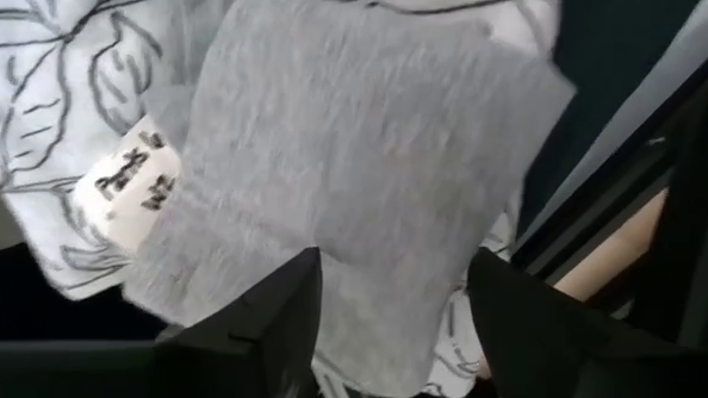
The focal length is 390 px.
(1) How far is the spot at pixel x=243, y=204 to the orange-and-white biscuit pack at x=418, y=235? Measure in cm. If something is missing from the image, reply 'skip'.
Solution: skip
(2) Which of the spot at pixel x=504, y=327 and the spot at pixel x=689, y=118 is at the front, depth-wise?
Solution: the spot at pixel x=504, y=327
